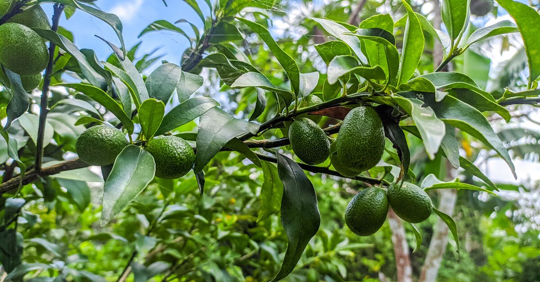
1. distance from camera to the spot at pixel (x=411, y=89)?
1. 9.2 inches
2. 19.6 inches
1.
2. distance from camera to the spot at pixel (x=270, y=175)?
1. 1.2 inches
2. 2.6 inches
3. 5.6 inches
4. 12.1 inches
4.
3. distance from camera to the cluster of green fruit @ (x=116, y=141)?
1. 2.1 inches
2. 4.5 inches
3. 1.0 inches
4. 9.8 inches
4.
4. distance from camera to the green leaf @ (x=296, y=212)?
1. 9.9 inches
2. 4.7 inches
1.
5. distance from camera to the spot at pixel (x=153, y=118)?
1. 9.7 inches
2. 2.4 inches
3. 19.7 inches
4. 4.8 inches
1.
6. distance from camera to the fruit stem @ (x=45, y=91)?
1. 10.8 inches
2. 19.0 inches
1.
